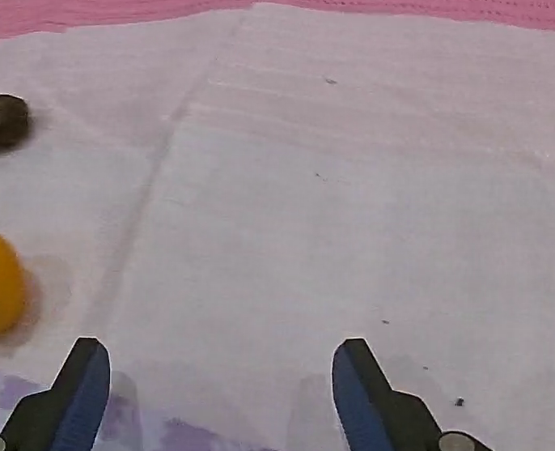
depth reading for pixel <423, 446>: 80 millimetres
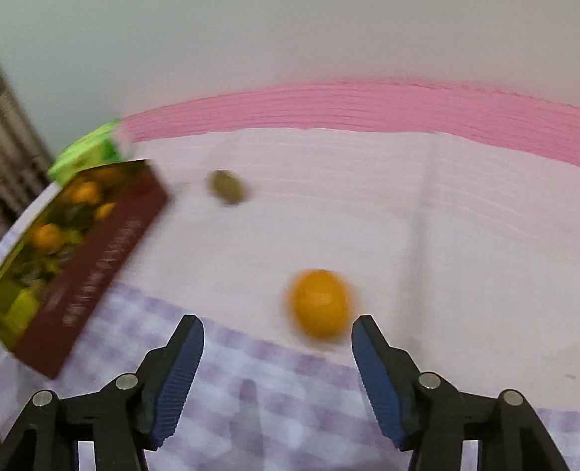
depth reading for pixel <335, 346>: 163 millimetres
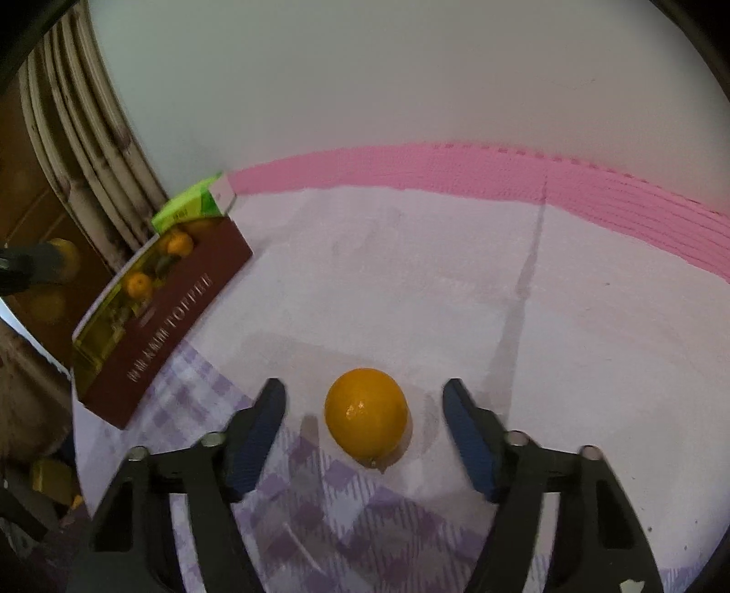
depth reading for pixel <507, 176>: 246 millimetres
